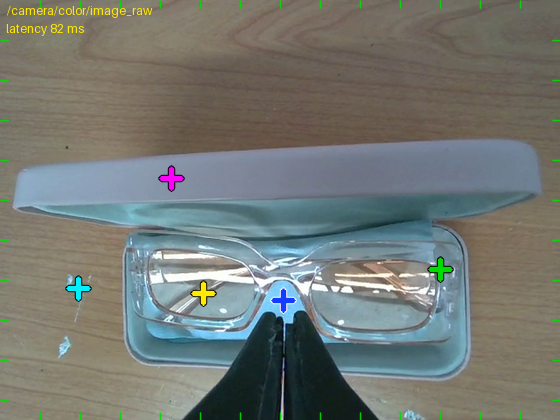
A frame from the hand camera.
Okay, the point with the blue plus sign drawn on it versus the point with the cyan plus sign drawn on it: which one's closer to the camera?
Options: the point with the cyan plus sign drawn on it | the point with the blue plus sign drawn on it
the point with the blue plus sign drawn on it
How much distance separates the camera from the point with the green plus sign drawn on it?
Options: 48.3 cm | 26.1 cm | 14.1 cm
14.1 cm
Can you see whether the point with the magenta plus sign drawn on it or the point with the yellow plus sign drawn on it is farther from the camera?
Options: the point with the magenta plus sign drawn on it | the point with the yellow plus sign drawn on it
the point with the yellow plus sign drawn on it
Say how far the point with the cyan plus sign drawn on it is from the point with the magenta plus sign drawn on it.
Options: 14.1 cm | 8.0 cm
14.1 cm
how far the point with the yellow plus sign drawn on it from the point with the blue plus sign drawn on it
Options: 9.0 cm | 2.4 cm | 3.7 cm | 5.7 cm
3.7 cm
